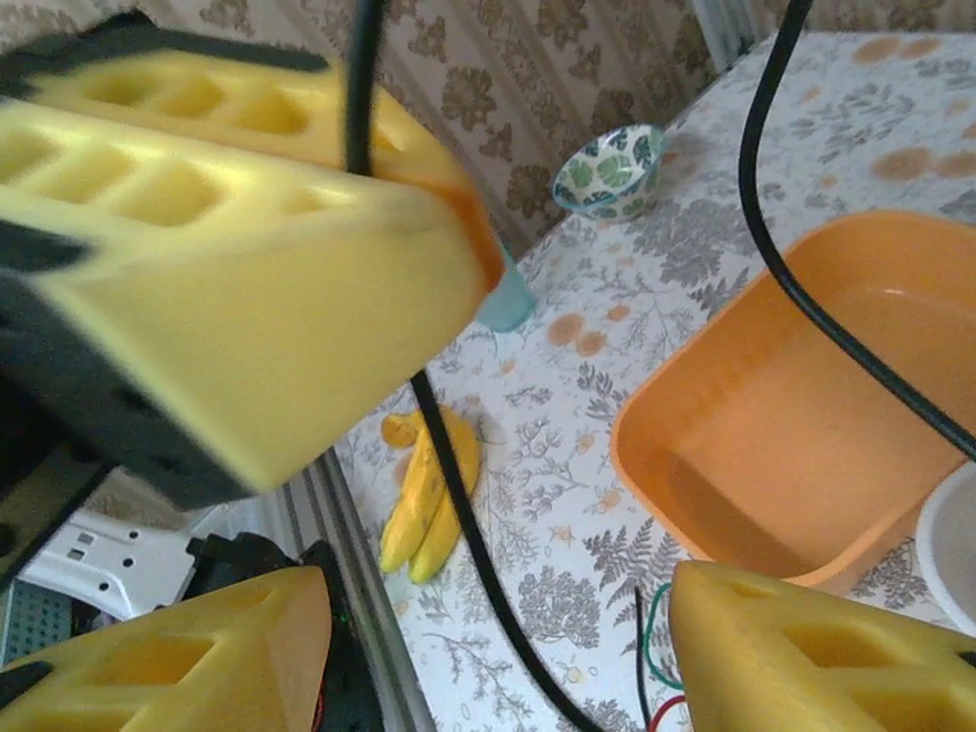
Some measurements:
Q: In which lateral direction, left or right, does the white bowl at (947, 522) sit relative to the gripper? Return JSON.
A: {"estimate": "right"}
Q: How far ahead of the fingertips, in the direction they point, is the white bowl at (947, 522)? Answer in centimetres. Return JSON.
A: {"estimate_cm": 14.0}
